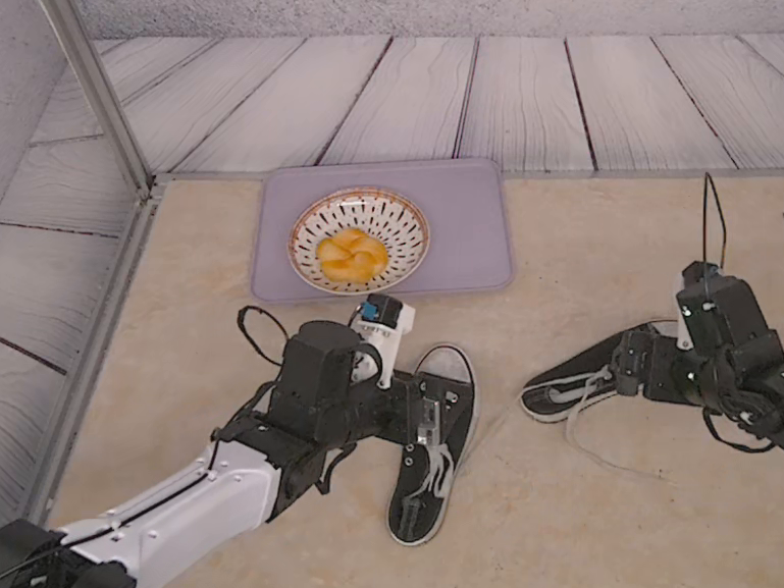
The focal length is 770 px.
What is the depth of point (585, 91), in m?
1.144
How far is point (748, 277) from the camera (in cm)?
111.0
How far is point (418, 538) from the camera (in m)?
0.837
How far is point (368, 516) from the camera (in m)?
0.885
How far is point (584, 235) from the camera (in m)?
1.163
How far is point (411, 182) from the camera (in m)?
1.228
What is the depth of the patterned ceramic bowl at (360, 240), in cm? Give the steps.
Physical span ≈ 21.0 cm
Opposite edges: (289, 240), (432, 240)
Apparent span = 432 − 289 = 143 px
Depth = focal length × physical span / apparent span = 770 × 21.0 / 143 = 113.1 cm
